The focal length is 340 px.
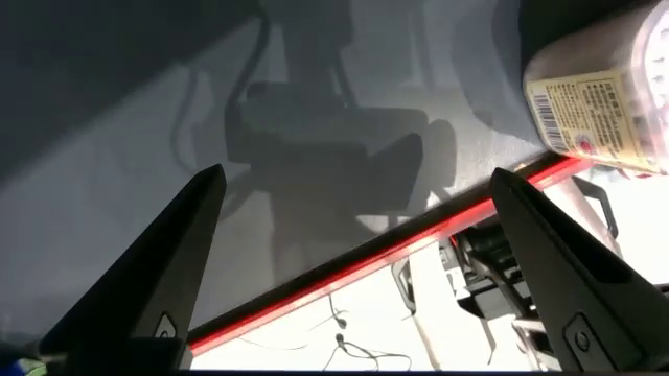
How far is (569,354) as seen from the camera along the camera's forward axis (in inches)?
3.47

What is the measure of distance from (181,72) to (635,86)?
192mm

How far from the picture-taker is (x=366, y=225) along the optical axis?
0.194 meters

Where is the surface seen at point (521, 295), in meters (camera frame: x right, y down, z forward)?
(0.412, 0.226, 0.748)

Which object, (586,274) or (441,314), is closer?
(586,274)

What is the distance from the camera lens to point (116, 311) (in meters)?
0.069

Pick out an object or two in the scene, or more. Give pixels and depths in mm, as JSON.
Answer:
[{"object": "tub", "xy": [604, 94], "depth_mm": 124}]

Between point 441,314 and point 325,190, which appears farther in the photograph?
point 441,314

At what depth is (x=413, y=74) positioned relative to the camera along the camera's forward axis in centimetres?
17.0

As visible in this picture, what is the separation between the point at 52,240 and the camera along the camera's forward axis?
212 millimetres

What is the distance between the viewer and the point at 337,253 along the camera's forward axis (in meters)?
0.200

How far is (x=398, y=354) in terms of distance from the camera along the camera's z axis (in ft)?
3.869

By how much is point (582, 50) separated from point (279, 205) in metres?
0.153

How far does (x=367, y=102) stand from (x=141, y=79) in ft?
0.391

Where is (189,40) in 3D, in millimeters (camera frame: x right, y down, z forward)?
(-72, -77, 174)

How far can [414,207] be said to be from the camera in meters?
0.191

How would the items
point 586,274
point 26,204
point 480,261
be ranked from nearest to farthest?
1. point 586,274
2. point 26,204
3. point 480,261

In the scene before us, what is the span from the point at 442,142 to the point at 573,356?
0.376 ft
